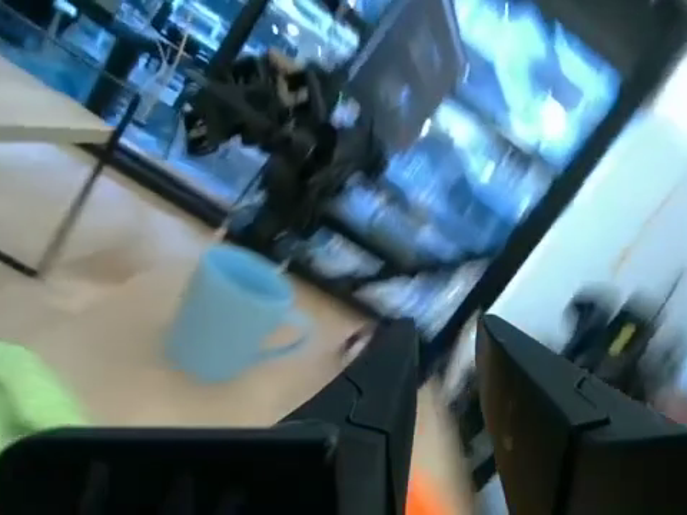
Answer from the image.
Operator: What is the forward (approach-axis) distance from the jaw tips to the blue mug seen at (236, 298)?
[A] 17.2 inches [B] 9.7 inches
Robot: B
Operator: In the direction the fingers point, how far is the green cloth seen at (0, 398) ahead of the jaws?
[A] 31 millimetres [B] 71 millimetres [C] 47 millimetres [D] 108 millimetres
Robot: D
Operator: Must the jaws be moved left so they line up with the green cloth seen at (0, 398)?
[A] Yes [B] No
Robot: A
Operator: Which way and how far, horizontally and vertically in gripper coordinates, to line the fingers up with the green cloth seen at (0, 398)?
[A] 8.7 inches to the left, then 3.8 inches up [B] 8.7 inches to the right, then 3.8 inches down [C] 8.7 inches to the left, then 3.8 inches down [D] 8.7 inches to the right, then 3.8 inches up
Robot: C
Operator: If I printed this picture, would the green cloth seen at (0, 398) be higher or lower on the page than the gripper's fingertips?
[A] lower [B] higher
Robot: A
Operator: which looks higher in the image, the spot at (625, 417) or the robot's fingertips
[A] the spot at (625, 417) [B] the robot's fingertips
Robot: B
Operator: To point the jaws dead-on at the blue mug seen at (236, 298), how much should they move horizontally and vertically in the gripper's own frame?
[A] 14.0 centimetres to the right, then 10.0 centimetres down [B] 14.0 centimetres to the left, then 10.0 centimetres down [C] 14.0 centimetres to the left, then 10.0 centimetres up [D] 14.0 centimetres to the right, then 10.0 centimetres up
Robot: B
